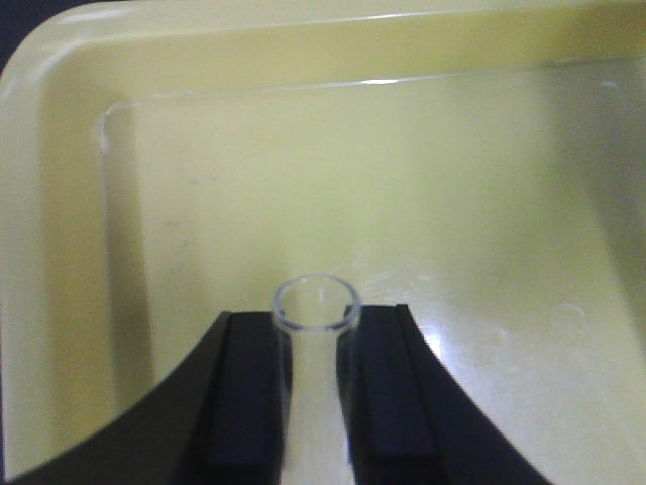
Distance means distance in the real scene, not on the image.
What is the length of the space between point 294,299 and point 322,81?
0.306 ft

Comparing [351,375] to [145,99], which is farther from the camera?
[145,99]

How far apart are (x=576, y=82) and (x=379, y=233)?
0.12 m

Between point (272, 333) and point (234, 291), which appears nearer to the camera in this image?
point (272, 333)

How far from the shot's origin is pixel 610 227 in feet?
0.70

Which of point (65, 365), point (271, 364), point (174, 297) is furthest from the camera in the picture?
point (174, 297)

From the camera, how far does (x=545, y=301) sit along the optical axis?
0.671 feet

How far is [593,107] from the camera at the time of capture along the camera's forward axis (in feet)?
0.73

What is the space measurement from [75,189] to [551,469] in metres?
0.21

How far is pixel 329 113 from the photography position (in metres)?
0.21

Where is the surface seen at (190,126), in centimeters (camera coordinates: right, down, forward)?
(-4.9, -4.0, 20.4)

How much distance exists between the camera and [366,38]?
0.20m

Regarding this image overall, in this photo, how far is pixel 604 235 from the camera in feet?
0.69

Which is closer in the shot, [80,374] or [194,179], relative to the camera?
[80,374]

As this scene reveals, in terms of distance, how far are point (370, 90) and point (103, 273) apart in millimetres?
132

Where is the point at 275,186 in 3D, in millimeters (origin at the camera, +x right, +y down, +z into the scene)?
(-14, -15, 203)

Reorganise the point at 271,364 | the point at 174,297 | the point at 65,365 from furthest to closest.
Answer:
the point at 174,297
the point at 65,365
the point at 271,364

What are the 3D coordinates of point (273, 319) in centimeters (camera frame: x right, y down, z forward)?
(-0.8, 2.0, 10.3)

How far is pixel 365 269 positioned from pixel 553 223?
0.08 metres

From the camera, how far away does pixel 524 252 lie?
0.21 m

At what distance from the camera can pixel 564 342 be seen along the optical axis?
0.20 meters

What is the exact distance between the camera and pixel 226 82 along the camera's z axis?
0.671ft

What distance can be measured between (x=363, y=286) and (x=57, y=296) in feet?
0.36
